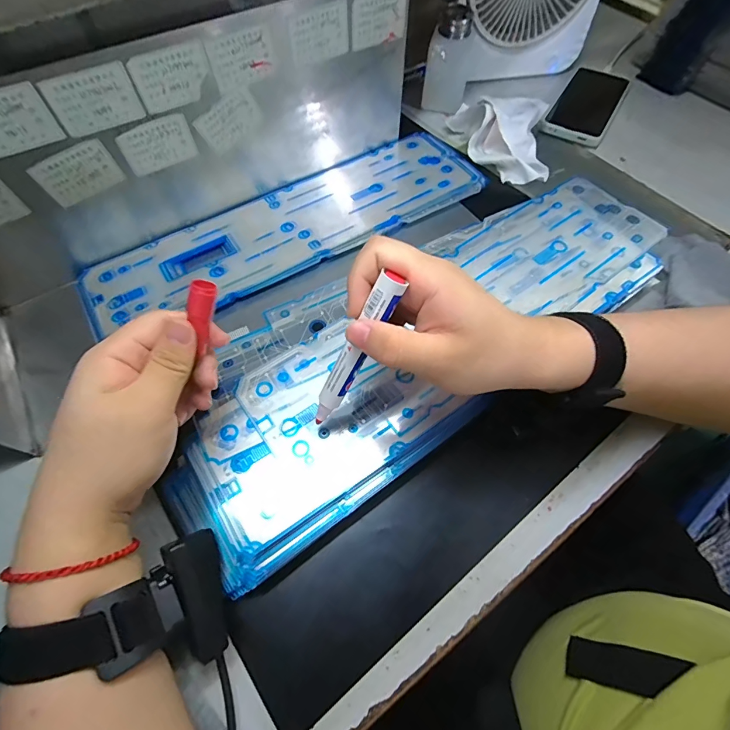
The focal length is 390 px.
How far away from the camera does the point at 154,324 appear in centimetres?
22.8

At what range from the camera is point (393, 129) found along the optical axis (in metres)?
0.480

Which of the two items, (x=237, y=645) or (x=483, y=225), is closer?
(x=237, y=645)

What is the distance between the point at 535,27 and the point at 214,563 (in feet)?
2.416

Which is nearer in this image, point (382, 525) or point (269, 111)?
point (382, 525)

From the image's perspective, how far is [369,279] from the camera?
21.5cm

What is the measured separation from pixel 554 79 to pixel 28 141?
671 mm

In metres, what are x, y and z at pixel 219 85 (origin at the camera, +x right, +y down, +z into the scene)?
(-0.126, -0.241, 0.336)

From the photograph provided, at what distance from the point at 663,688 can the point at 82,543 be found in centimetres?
39.9

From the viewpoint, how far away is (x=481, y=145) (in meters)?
0.488

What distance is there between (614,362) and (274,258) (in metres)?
0.310

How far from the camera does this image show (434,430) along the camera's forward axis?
0.934ft

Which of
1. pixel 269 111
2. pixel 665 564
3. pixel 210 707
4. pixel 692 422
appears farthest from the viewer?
pixel 665 564

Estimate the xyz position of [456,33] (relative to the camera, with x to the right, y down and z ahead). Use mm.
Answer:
(108, -393, 463)

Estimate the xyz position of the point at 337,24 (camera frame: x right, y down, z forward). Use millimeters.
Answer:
(-25, -306, 351)

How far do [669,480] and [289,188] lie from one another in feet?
3.482

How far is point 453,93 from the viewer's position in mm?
540

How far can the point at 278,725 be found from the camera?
23.7 cm

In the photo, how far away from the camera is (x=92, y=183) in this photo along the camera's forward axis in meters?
0.341

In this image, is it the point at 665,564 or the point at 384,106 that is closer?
the point at 384,106

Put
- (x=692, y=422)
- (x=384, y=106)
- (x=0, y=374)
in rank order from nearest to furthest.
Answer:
(x=692, y=422), (x=0, y=374), (x=384, y=106)

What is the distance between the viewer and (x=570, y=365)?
0.230 metres

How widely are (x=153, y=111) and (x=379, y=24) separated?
226 mm
